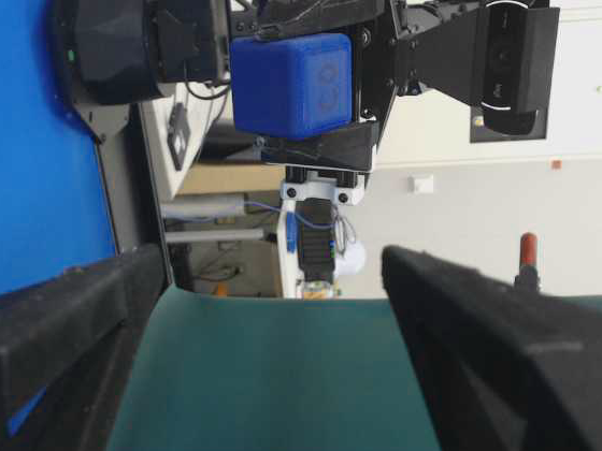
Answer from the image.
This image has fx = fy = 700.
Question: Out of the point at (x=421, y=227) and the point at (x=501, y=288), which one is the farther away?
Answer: the point at (x=421, y=227)

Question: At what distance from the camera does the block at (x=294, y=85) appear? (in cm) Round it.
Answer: 28 centimetres

